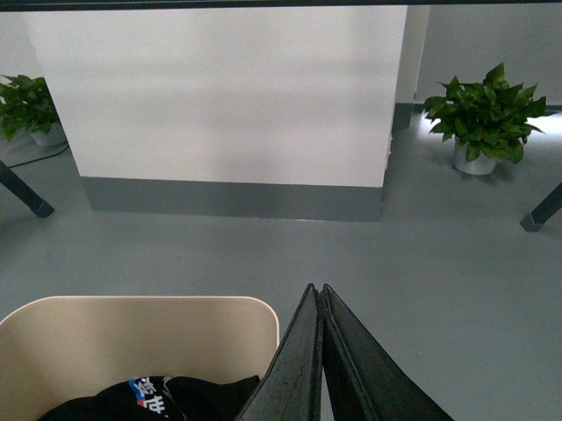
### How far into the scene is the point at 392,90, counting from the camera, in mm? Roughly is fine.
819 mm

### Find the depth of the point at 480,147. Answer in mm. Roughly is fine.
1151 mm

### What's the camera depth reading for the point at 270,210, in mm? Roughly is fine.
1045 mm

